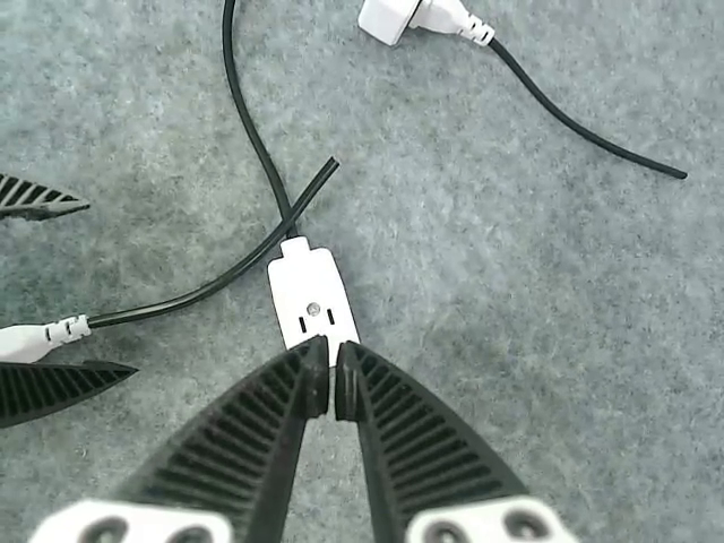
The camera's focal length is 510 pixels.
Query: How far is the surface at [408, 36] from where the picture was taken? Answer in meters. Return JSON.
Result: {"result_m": 0.243}
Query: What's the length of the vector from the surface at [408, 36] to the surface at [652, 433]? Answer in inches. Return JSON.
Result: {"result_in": 8.8}
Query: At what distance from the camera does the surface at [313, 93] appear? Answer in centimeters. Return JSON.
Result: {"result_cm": 23.3}
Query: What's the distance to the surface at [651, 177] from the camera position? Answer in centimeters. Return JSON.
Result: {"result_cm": 26.2}
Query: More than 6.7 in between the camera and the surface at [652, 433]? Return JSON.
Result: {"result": true}
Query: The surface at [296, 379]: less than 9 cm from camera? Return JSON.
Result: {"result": false}
